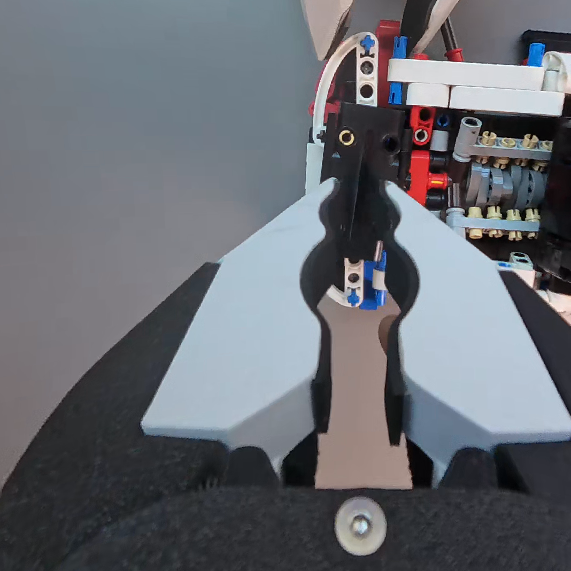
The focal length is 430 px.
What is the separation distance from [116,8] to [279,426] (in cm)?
18.5

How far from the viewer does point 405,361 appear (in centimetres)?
7.3

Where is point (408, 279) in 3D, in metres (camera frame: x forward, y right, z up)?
(0.095, 0.029, 0.001)

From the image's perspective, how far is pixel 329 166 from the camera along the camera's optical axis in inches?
5.76

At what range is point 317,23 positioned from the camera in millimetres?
129

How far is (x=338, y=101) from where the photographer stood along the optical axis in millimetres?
145

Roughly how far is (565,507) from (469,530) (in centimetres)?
1.5

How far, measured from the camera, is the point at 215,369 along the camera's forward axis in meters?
0.078

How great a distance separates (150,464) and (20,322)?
0.200m

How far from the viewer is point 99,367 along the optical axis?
0.082m

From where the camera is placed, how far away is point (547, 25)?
0.503 ft

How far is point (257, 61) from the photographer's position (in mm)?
178

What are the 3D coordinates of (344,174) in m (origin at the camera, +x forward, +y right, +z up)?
(0.145, 0.022, 0.039)

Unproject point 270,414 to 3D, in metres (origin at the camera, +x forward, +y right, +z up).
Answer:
(0.071, -0.001, -0.019)

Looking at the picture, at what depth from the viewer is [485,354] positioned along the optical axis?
0.236 feet
